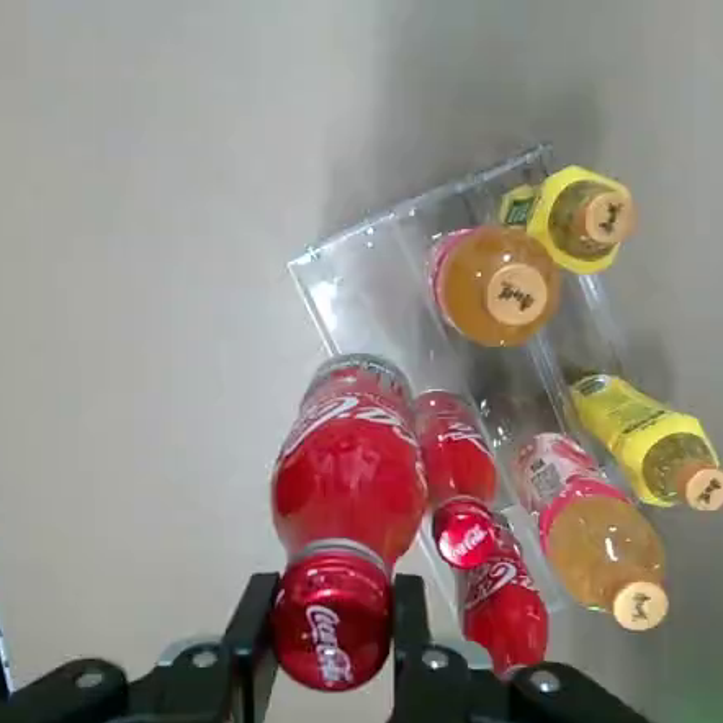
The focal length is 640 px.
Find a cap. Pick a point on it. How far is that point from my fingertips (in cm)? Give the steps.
Where the fingertips would meet: at (338, 607), depth ≈ 15.6 cm
Cap: at (331, 614), depth ≈ 13.8 cm
Forward = object depth - fingertip depth = 13.8 - 15.6 = -1.8 cm
Right of the fingertips ≈ -0.1 cm
Down from the fingertips ≈ -0.4 cm
Total distance = sqrt(forward^2 + right^2 + down^2) = sqrt((-1.8)^2 + (-0.1)^2 + (-0.4)^2) = 1.8 cm
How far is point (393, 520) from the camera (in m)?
0.178
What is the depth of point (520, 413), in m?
0.614
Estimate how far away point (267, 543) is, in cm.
65.8
